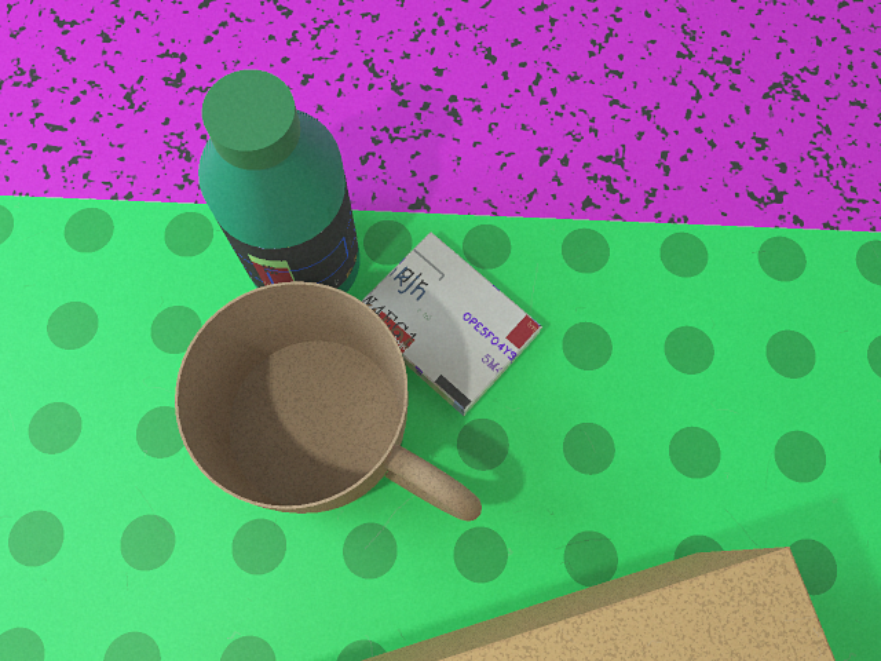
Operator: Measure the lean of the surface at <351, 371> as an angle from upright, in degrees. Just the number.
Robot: 90
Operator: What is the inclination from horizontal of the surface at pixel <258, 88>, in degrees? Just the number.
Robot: 0
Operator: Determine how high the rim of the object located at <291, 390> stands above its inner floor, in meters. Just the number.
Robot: 0.067
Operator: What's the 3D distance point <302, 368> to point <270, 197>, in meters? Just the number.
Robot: 0.108
